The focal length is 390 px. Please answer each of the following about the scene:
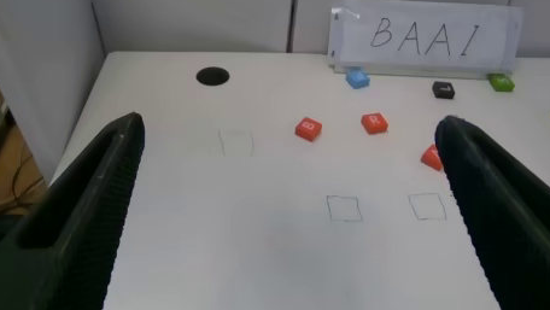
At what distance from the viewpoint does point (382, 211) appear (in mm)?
504

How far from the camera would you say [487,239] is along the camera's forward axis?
0.098m

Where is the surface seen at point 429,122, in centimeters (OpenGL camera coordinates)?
(24.9, 5.3, -63.6)

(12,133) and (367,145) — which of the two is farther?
(12,133)

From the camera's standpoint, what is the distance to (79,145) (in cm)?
54.5

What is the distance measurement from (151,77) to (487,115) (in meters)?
0.575

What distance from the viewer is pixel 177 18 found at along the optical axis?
0.696 meters

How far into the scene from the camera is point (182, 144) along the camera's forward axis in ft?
1.836

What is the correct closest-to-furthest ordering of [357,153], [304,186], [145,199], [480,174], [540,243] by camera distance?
[540,243] → [480,174] → [145,199] → [304,186] → [357,153]

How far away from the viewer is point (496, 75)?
0.722 m

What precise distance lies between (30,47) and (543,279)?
522mm

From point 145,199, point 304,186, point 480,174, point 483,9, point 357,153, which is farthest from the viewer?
point 483,9

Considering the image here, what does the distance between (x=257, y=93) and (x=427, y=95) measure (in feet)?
0.975

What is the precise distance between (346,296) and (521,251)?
14.18 inches

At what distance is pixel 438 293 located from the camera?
0.431 metres

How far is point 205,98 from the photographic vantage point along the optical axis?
0.640m

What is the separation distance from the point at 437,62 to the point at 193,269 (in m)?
0.569

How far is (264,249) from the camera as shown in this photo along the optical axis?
0.451 metres

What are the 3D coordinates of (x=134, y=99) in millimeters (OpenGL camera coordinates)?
(-230, 91, -624)

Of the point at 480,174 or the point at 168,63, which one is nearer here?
the point at 480,174

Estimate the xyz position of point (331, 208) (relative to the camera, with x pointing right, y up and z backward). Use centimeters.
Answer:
(7.0, -6.7, -50.0)

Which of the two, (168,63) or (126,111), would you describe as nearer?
(126,111)

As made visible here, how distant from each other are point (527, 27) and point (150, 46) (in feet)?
2.418
